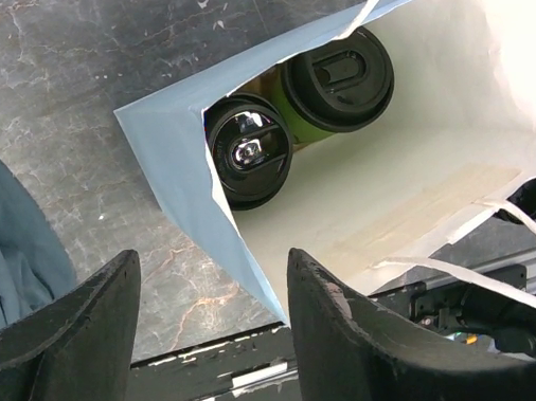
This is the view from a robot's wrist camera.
Operator: Are the fingers to the left of the bag near column 399, row 183? (yes/no)
Robot: Yes
Operator: Would the gripper fingertips overshoot the bag near column 399, row 183 given a forward move of 30 cm? (yes/no)
Robot: Yes
